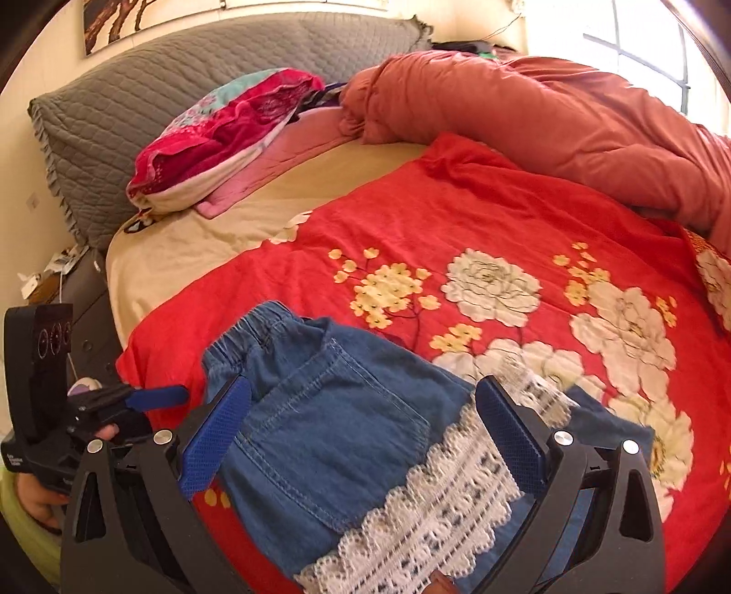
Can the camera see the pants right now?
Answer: yes
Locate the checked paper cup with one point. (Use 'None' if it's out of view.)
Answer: None
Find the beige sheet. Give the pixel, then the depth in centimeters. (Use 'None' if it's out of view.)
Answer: (206, 242), 43.1 centimeters
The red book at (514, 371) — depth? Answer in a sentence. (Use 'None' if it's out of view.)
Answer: None
